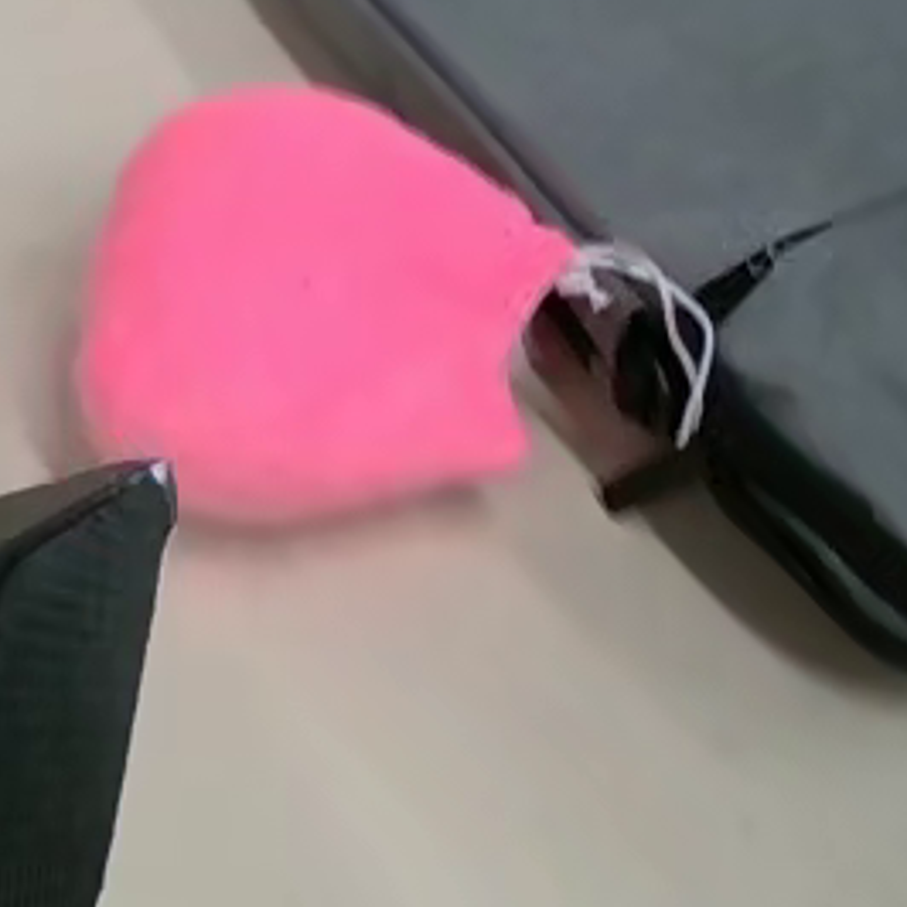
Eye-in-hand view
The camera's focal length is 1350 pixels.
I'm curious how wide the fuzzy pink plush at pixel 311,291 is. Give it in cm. 7.4 cm or so.
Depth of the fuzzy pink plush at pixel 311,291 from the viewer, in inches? Approximately 9.1 in.
